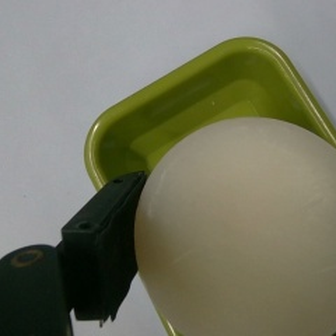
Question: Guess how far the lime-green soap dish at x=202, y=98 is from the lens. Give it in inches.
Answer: 5.3

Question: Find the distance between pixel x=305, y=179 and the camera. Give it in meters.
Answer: 0.070

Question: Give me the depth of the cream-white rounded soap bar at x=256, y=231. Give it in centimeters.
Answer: 7.1

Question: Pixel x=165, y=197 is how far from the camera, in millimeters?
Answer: 78

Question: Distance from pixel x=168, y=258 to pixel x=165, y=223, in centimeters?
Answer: 0.9

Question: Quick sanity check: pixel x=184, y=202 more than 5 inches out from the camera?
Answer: No.

